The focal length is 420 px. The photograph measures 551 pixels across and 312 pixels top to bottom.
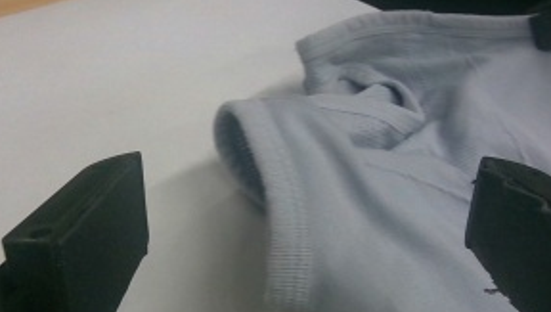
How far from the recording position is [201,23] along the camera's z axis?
1.180ft

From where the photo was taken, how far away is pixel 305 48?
0.877 ft

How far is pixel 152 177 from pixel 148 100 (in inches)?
2.71

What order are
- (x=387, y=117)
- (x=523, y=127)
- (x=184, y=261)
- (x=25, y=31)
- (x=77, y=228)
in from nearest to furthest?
1. (x=77, y=228)
2. (x=184, y=261)
3. (x=387, y=117)
4. (x=523, y=127)
5. (x=25, y=31)

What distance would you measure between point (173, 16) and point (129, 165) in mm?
304

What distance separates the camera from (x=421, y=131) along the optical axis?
0.844ft

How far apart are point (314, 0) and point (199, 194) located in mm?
285

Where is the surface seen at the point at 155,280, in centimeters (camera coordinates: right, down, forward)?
(-5.4, 5.6, 18.4)

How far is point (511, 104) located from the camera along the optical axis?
271 mm

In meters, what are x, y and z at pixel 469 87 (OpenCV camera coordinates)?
(0.126, -0.045, 0.272)

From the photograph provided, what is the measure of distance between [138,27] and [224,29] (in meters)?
0.07

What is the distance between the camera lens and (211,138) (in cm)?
25.7

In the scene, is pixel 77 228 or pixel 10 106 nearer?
pixel 77 228

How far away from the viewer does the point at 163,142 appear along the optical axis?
24.7cm

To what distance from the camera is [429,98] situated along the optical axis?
27.8 centimetres

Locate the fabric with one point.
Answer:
(242, 152)

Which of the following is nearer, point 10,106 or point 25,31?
point 10,106

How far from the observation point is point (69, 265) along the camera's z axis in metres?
0.07
